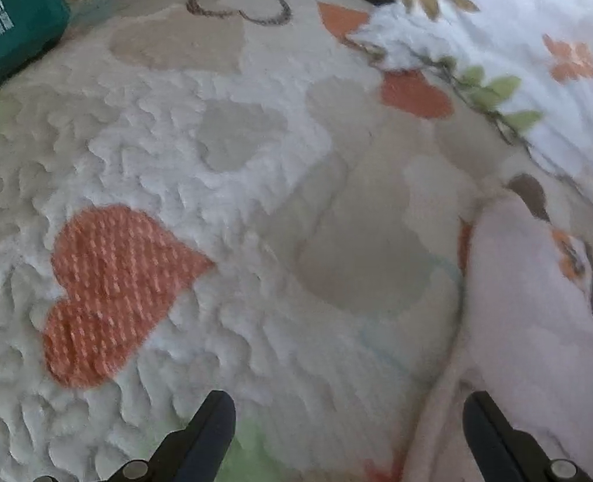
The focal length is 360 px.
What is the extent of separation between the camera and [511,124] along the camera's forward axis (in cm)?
34.0

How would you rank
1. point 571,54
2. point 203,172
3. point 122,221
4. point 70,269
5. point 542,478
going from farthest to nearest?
point 571,54 → point 203,172 → point 122,221 → point 70,269 → point 542,478

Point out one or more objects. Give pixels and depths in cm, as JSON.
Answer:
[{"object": "heart-patterned quilt", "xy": [167, 211], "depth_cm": 18.4}, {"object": "pale pink small garment", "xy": [541, 375], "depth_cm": 19.9}, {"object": "floral pillow", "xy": [559, 24], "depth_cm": 27.0}]

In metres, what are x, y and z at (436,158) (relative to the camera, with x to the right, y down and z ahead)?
(0.116, -0.074, 0.286)

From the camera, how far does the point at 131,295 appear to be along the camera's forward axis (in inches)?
6.09

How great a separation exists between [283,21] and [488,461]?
376 mm

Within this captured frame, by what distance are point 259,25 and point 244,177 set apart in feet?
0.622

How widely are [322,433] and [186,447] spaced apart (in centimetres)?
8.9

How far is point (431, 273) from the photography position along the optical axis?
225mm

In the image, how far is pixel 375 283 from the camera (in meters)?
0.207

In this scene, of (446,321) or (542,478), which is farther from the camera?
(446,321)

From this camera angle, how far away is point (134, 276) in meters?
0.160

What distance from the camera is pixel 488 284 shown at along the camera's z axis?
0.227 m

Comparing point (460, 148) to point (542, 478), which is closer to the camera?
point (542, 478)

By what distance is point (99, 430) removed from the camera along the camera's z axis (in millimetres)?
119

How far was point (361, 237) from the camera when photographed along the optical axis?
0.220 m

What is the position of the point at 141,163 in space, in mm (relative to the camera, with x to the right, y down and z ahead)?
(-90, -47, 193)

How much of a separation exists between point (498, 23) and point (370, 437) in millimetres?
411
